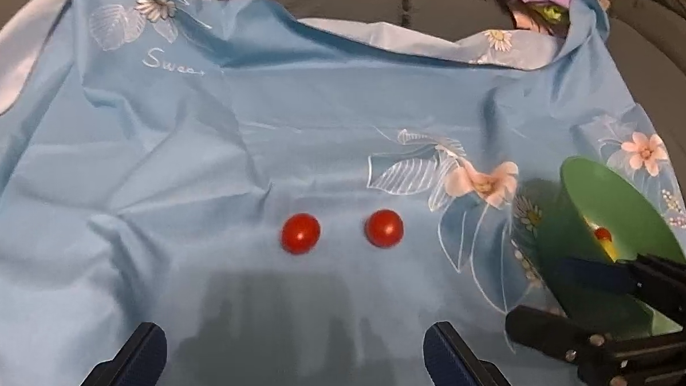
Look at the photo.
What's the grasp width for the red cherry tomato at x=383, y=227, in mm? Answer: My estimate is 29 mm.
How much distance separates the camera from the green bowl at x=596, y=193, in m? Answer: 0.289 m or so.
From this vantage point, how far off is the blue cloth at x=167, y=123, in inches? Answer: 12.2 in.
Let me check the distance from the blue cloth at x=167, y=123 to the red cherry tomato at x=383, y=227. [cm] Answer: It comes to 21.8 cm.
